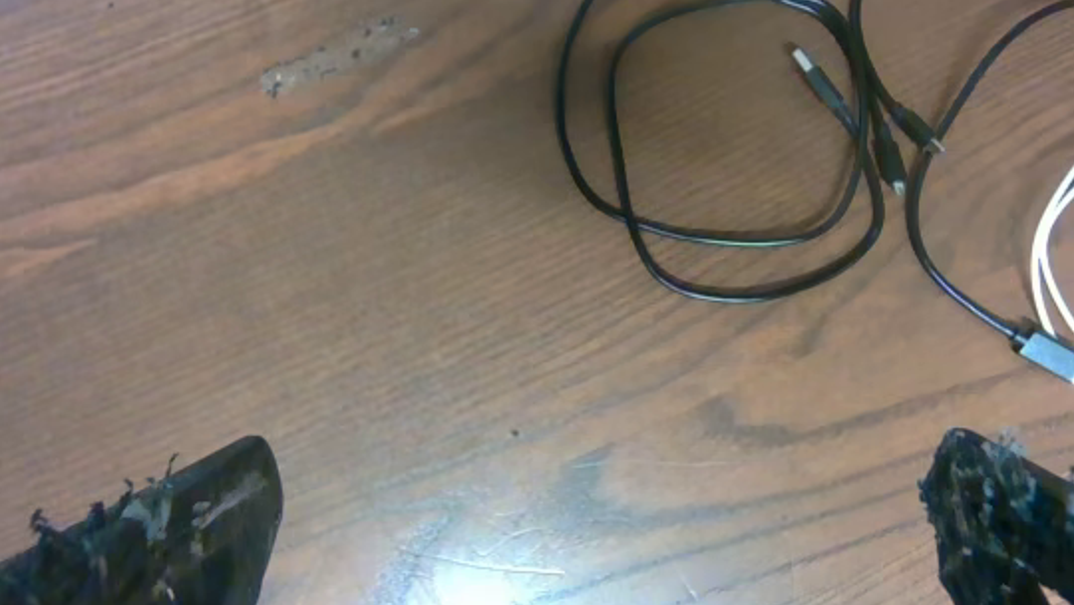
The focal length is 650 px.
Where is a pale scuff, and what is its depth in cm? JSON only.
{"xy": [329, 52], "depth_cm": 32.2}
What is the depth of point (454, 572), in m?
0.287
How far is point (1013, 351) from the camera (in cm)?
30.9
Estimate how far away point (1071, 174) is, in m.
0.321
